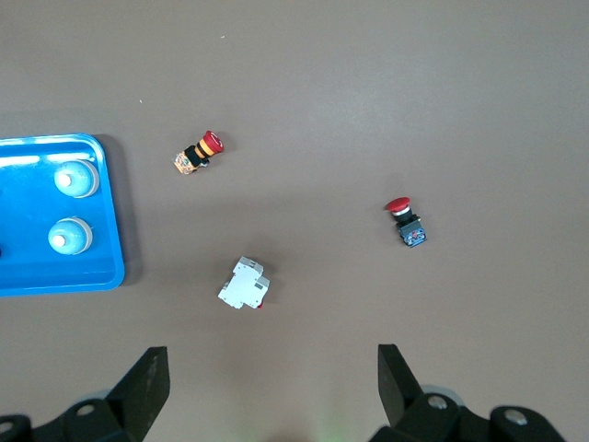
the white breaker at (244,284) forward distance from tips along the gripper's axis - 42.4 centimetres
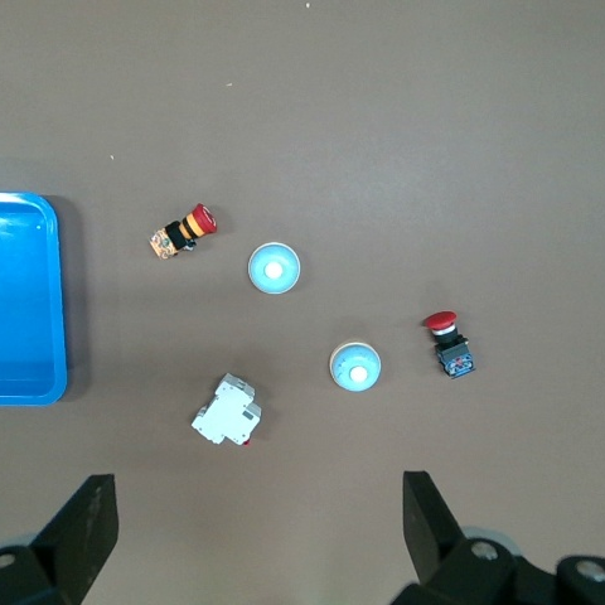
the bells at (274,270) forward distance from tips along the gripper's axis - 42.0 centimetres
